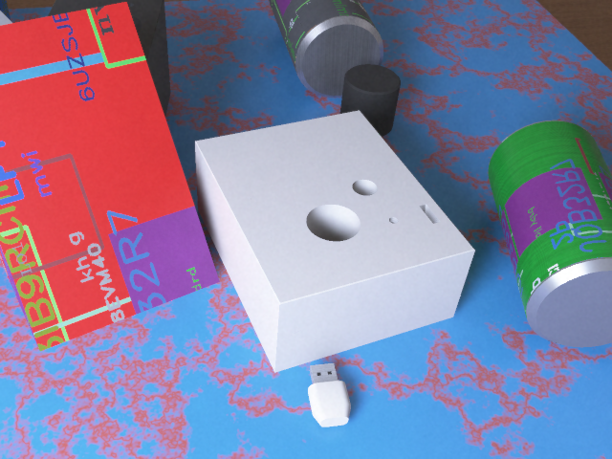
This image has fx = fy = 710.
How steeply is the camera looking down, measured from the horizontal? Approximately 43°
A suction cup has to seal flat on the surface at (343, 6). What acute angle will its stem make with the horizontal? Approximately 84°
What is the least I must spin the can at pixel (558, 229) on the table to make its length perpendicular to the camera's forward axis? Approximately 89°
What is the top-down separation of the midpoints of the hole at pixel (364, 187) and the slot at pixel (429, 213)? Approximately 4 cm
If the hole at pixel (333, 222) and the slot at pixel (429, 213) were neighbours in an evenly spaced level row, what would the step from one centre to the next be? Approximately 5 cm
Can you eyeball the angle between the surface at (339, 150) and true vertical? Approximately 90°
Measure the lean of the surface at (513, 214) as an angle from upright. Approximately 15°
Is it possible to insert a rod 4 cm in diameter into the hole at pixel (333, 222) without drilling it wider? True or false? False
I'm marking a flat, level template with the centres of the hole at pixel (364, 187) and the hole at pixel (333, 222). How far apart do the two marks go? Approximately 3 cm
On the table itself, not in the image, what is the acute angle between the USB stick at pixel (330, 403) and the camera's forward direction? Approximately 14°
